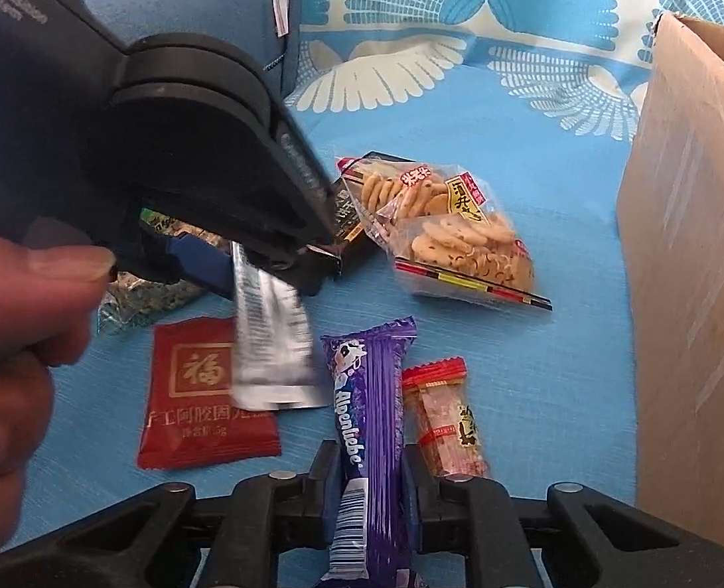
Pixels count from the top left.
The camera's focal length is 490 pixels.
From the viewpoint of this photo, pixel 468,441 is 0.162 metres away.
Measured point to point, pixel 168,307 and pixel 354,129 are 0.205 metres apart.
The difference in camera distance, pixel 421,83 minus pixel 693,373, is 0.280 metres.
